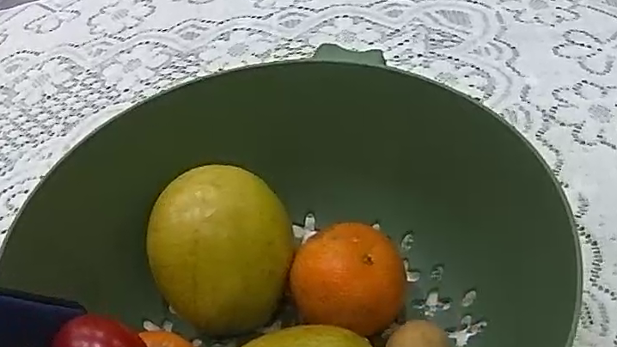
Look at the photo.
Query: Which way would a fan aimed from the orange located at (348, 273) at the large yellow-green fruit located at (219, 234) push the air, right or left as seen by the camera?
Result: Left.
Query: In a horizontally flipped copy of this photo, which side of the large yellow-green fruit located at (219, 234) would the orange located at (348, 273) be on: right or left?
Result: Left.
